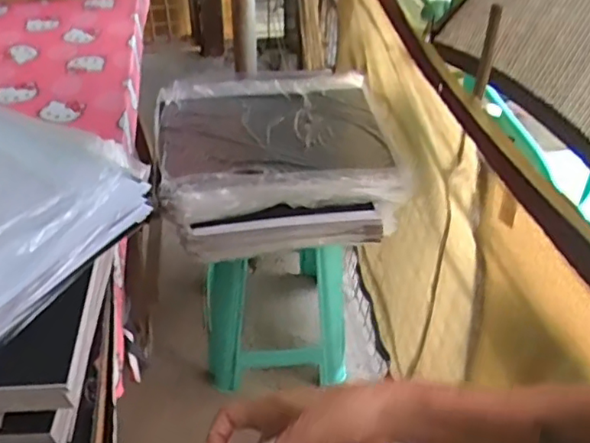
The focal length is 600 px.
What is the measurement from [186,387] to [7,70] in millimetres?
994

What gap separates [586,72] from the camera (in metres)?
0.896

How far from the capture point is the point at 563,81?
0.946 m

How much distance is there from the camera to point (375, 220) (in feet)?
4.328

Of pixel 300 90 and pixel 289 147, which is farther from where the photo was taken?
pixel 300 90

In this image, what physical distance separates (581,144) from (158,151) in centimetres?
81.1

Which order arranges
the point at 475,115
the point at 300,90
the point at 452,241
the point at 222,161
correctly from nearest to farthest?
1. the point at 475,115
2. the point at 452,241
3. the point at 222,161
4. the point at 300,90

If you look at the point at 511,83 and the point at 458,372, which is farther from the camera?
the point at 458,372

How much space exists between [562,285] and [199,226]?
2.325 feet

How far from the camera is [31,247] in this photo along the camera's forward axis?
1.952 ft

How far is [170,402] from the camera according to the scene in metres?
1.748

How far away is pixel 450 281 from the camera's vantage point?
1.162 metres

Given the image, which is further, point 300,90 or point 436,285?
point 300,90

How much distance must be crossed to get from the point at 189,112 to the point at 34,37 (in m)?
0.390

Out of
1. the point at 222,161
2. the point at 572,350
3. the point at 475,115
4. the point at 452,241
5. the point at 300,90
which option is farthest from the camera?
the point at 300,90

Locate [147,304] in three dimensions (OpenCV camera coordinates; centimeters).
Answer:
(-43.3, 24.1, 173.4)

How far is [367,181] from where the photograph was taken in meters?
1.300

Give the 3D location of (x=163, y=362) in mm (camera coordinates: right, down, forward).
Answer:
(-388, 415, 1756)

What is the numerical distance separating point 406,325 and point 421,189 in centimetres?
32.9

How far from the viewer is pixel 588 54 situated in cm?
90.1

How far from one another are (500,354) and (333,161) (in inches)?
25.28

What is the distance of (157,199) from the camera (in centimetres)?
125.5

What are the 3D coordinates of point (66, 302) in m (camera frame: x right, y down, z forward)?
(-0.236, 0.084, 0.610)
